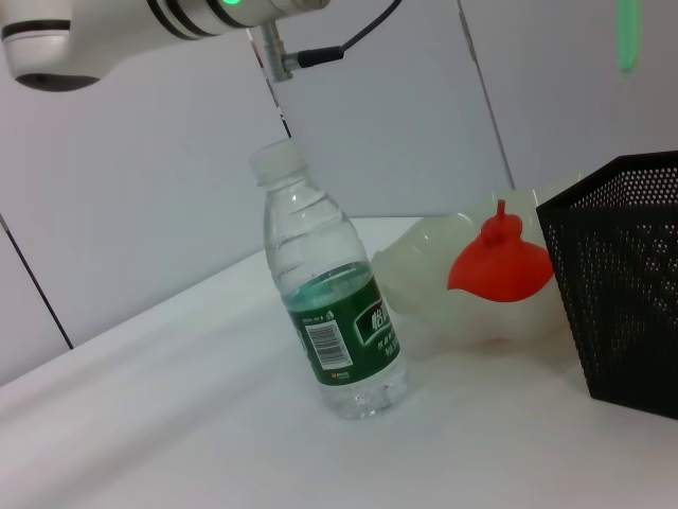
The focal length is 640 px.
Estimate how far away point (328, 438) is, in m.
0.408
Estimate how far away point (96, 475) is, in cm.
47.9
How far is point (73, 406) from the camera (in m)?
0.632
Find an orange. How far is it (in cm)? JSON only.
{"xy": [500, 260], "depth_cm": 42.9}
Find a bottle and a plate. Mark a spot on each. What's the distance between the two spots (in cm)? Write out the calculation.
Bottle: pixel (329, 308), depth ≈ 38.4 cm
Plate: pixel (424, 276), depth ≈ 52.2 cm
Gap in the image plane ≈ 7.5 cm
Depth gap = 52.2 - 38.4 = 13.8 cm
Total distance = √(gap in the image plane² + depth gap²) = √(7.5² + 13.8²) = 15.7 cm
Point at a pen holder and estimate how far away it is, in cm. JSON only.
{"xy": [625, 287], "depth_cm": 29.2}
